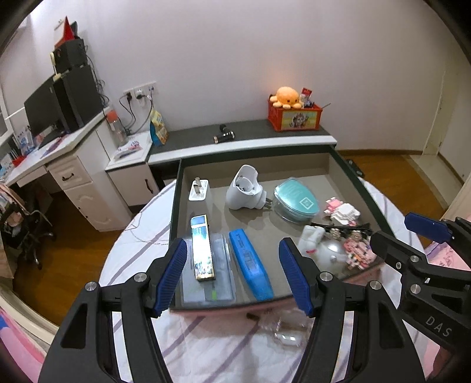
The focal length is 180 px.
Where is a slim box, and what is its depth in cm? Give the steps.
Location: (201, 250)
Edges: (192, 249), (211, 247)
Size in pixels = √((211 − 192)² + (249 − 247)²) = 19 px
Real size ≈ 2.1 cm
Depth = focal length × real size ÷ size in pixels = 180 × 2.1 ÷ 19 = 19.9 cm
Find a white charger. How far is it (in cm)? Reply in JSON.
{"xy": [198, 190], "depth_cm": 24.3}
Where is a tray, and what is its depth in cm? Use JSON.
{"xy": [175, 224], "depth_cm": 21.7}
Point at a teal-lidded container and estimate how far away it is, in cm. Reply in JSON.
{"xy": [295, 200], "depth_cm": 24.2}
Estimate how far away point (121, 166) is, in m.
0.92
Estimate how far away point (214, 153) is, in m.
0.30
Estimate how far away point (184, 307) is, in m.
0.14
